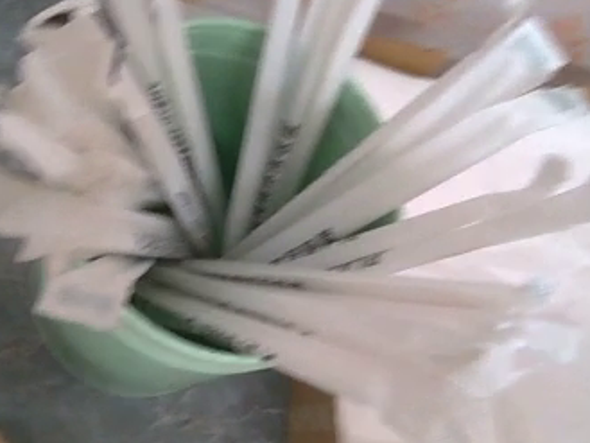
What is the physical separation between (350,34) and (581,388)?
0.246 metres

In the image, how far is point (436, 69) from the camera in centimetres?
40.1

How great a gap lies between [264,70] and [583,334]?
0.247 metres

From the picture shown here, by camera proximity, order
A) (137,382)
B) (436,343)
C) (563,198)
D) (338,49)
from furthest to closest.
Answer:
(137,382), (338,49), (563,198), (436,343)

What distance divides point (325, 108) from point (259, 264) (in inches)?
2.20

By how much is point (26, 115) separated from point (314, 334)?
0.088m

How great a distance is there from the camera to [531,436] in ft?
1.145

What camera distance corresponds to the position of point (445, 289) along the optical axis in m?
0.172

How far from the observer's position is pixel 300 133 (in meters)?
0.237

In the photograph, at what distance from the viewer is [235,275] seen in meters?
0.240

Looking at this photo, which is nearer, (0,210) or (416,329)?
(0,210)

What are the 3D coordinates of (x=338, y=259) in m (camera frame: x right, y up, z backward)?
(0.013, -0.012, -0.221)

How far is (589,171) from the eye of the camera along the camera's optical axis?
41.8 cm

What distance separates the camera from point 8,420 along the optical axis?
299 millimetres

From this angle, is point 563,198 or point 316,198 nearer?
point 563,198

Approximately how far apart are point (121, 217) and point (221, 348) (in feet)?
0.196

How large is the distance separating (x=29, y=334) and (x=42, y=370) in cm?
1.8

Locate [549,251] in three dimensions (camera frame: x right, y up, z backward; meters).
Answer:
(0.135, -0.017, -0.391)

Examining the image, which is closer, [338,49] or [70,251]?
[70,251]

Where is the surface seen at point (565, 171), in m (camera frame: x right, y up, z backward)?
(0.064, 0.012, -0.178)

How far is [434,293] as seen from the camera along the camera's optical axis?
0.172 meters

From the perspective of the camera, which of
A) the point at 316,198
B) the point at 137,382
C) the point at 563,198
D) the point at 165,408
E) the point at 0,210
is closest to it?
the point at 0,210

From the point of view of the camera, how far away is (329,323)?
0.175 meters
